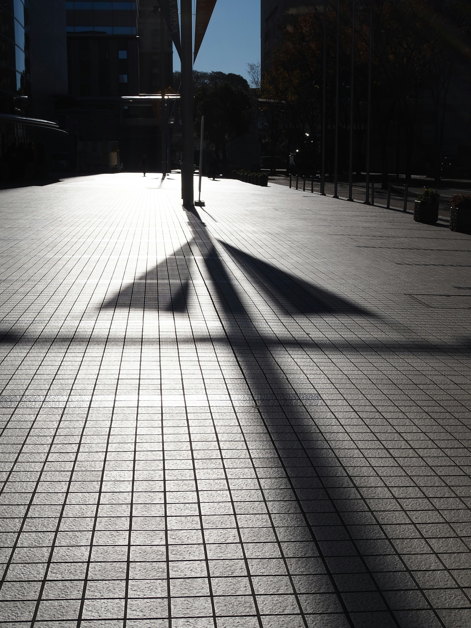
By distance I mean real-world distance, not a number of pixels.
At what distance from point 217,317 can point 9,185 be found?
3099 centimetres

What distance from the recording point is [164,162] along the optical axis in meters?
56.7

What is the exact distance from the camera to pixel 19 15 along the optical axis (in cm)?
4384

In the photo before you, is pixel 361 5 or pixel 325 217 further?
pixel 361 5

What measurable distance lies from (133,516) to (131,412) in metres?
1.40

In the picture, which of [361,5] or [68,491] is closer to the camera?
[68,491]

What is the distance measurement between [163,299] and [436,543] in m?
5.82

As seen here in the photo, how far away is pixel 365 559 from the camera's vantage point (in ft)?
9.98

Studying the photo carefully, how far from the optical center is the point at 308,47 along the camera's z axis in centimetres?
4709

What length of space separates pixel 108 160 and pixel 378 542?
66126 millimetres

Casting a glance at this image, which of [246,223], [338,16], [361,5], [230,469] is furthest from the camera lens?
[361,5]

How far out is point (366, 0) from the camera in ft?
131

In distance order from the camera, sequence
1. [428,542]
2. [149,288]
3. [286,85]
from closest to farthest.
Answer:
[428,542]
[149,288]
[286,85]

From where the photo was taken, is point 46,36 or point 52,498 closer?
point 52,498

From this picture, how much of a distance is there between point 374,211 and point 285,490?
72.1ft

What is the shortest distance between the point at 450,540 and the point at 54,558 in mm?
1678

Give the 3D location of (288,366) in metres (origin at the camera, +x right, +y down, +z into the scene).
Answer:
(0.42, 0.42, 5.93)

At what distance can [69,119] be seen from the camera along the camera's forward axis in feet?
206

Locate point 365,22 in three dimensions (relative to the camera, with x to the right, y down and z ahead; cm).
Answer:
(675, -1508, 3834)

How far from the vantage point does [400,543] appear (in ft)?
10.4

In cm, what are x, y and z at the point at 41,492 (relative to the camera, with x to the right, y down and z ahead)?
(-95, 87, 362)

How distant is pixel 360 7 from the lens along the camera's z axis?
4197 centimetres

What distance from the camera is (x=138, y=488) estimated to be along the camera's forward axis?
3664mm
